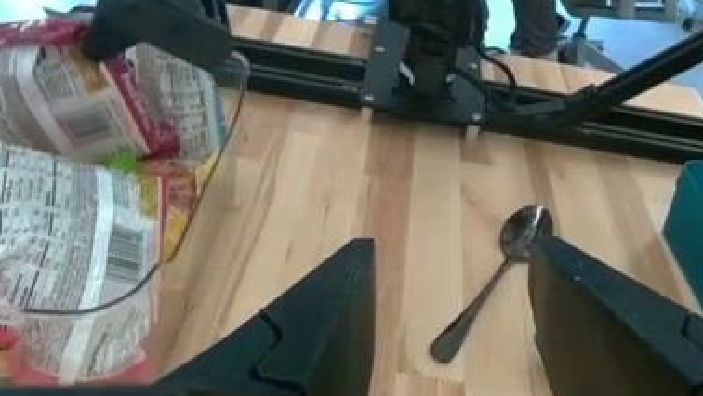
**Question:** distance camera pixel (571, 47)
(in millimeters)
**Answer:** 2121 millimeters

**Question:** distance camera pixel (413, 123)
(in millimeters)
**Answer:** 603 millimeters

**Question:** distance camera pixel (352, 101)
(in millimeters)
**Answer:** 608 millimeters

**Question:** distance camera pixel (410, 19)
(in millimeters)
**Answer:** 549 millimeters

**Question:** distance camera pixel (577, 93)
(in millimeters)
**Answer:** 586 millimeters

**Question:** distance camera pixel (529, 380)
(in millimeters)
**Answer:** 391 millimeters

